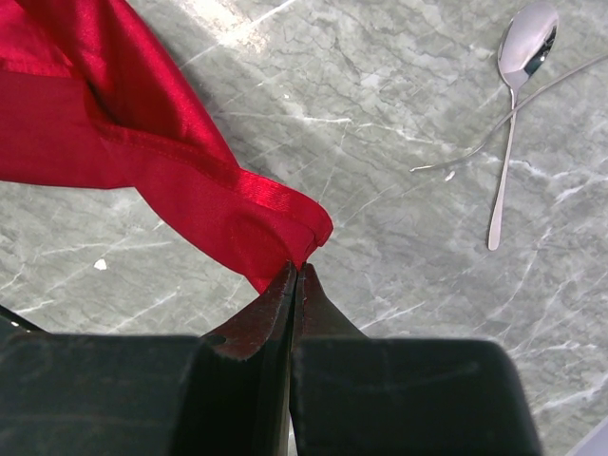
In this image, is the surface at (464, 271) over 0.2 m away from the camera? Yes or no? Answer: Yes
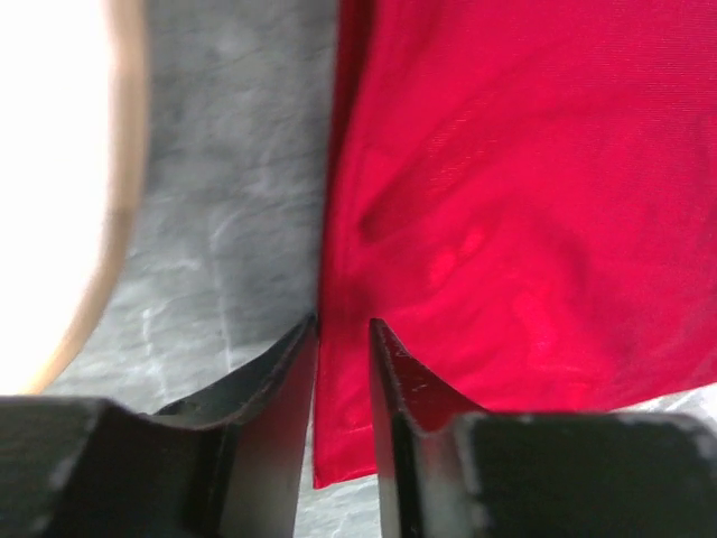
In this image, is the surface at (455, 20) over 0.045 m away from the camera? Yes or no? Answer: Yes
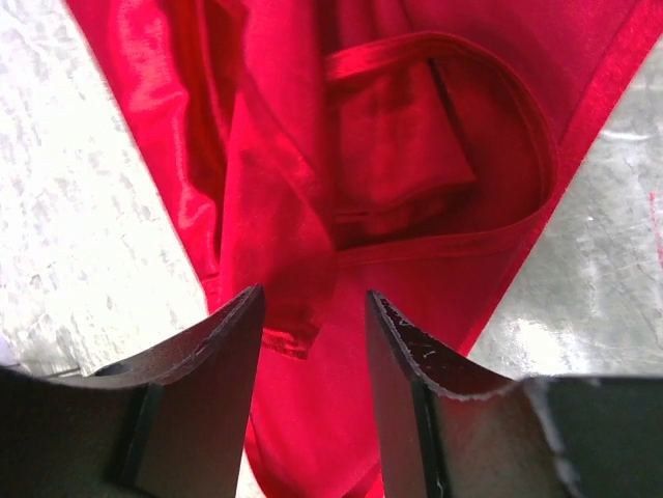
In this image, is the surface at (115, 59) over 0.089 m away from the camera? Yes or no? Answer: Yes
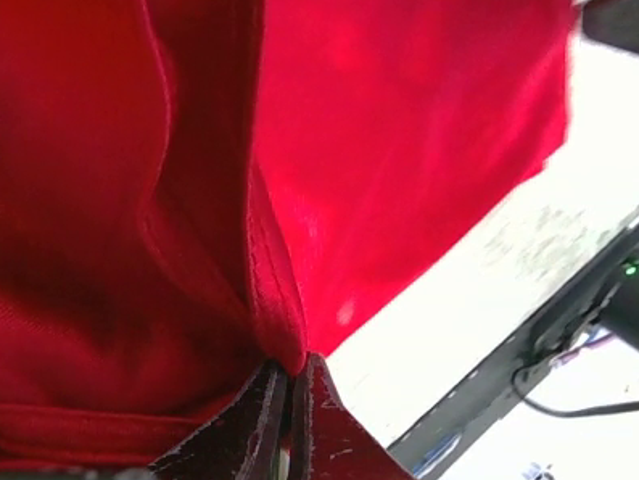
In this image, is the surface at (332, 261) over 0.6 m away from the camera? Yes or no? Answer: No
